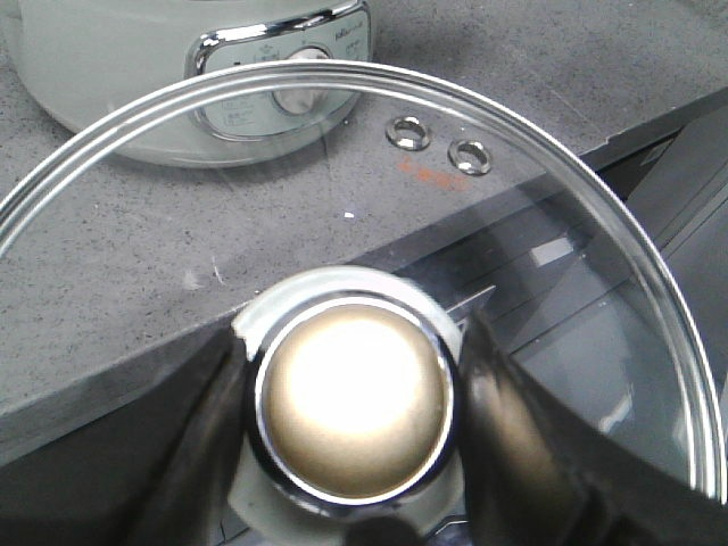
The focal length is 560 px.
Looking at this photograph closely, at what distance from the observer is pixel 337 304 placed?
11.9 cm

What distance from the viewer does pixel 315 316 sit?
0.384 feet

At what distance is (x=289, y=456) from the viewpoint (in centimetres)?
10.8

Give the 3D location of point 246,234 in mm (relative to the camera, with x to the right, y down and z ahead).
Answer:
(-75, -8, 354)

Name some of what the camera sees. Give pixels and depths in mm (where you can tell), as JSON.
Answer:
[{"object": "pot", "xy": [113, 67], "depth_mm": 297}, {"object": "glass lid", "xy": [545, 286]}]

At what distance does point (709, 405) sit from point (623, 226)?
0.214ft

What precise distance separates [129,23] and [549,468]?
281 millimetres

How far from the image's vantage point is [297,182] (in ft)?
1.28

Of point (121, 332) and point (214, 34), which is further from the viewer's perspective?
point (121, 332)

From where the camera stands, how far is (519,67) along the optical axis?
510 millimetres

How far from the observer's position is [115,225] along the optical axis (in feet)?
1.12

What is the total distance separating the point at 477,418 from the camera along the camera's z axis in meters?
0.10

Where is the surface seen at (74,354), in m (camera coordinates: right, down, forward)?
(-0.151, 0.055, 0.292)

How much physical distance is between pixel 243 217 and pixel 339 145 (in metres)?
0.10

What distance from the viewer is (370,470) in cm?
10.7

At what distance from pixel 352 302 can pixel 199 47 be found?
0.21 meters

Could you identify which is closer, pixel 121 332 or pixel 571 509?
pixel 571 509

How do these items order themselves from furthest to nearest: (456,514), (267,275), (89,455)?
(267,275)
(456,514)
(89,455)
